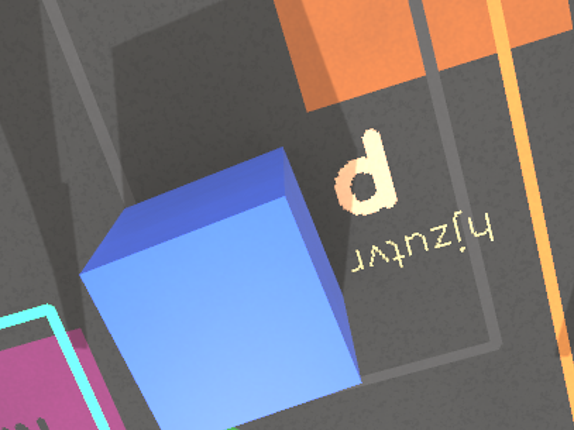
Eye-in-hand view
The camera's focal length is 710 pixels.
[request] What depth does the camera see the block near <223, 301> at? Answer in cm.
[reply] 10.8 centimetres
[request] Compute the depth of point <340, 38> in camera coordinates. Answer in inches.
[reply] 5.1 inches
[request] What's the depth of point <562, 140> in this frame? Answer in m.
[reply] 0.136 metres
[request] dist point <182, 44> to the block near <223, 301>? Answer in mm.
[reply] 50 millimetres
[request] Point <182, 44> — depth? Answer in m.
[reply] 0.129 metres
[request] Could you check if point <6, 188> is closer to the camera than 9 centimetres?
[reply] no
